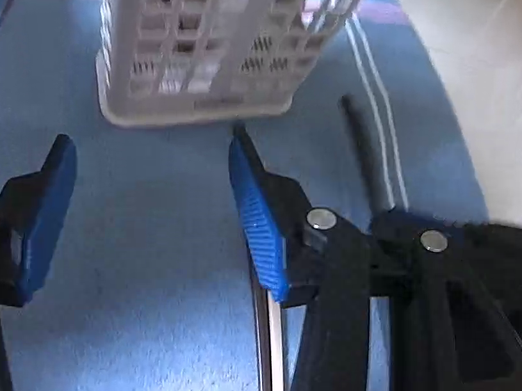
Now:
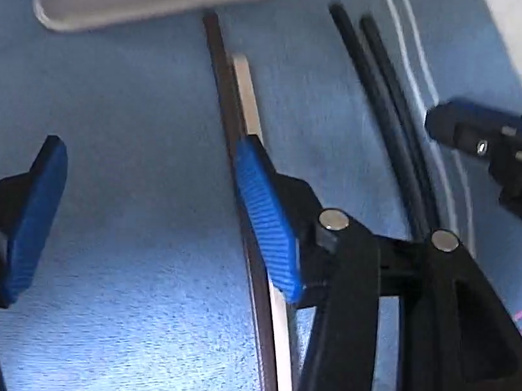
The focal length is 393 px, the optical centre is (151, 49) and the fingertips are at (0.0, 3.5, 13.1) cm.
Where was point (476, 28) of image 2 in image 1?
[445, 147]
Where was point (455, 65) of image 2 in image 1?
[424, 178]
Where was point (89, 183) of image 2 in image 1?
[138, 250]
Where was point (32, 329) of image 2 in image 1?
[89, 358]
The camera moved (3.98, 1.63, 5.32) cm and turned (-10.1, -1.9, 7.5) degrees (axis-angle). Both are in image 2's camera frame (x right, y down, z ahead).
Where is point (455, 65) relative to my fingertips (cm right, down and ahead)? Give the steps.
Same point in image 1: (424, 178)
Lens distortion: too large to triangulate
Estimated depth: about 19.0 cm
Right of the camera: about 18.9 cm
Down from the camera: about 1.0 cm
From the fingertips = (right, down, depth) - fingertips = (18.9, 1.0, 19.0) - (0.0, 3.5, 13.1) = (18.9, -2.5, 5.9) cm
Between the fingers? no
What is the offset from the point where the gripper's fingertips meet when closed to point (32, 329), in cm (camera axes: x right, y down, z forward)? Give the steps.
Same point in image 1: (89, 358)
Lens distortion: too large to triangulate
Estimated depth: about 12.3 cm
Right of the camera: about -4.7 cm
Down from the camera: about 11.2 cm
From the fingertips = (right, down, depth) - fingertips = (-4.7, 11.2, 12.3) - (0.0, 3.5, 13.1) = (-4.7, 7.7, -0.8) cm
Between the fingers? no
